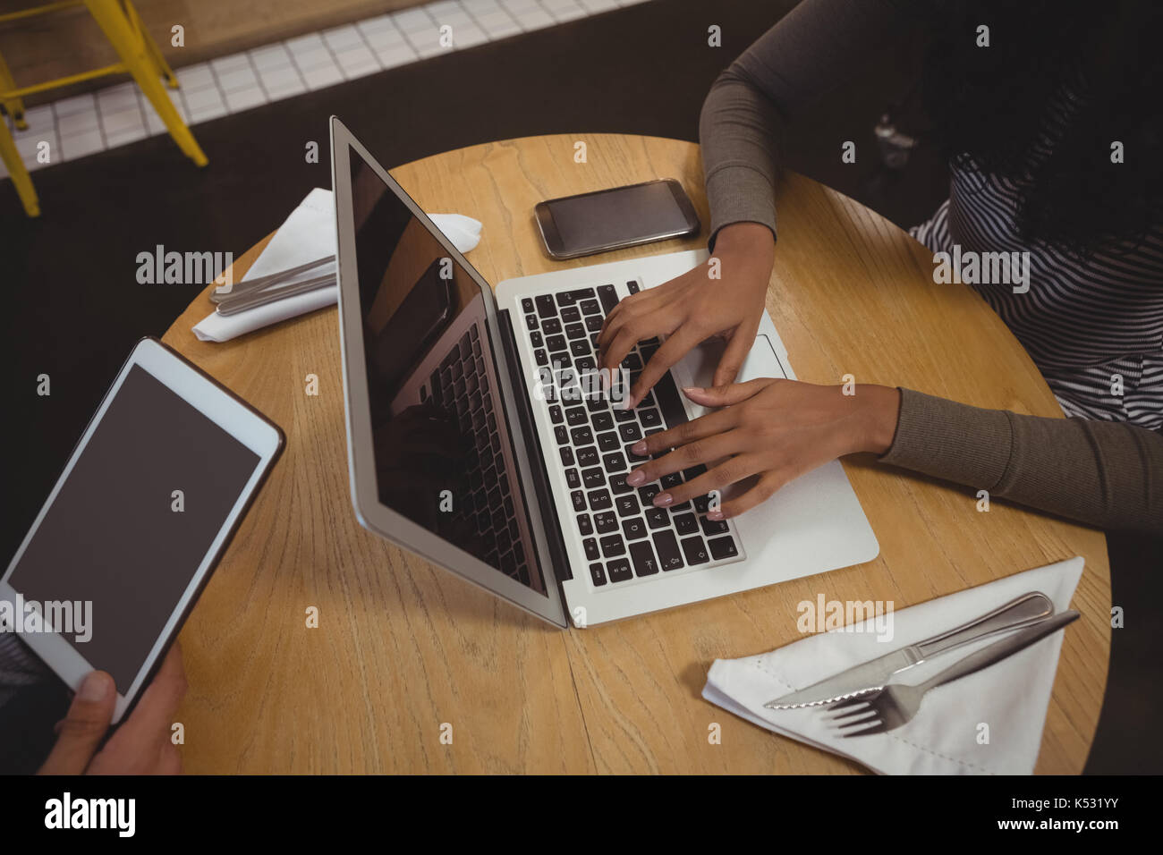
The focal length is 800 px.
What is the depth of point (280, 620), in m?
0.549
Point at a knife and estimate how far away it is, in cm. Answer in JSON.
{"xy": [918, 652], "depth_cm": 51.6}
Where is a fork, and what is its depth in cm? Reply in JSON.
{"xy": [910, 697], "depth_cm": 50.4}
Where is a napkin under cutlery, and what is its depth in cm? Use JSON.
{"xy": [940, 711], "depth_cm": 50.0}
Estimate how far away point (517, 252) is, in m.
0.706
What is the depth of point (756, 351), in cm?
64.4
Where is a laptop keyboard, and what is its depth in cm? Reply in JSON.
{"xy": [609, 444], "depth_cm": 59.4}
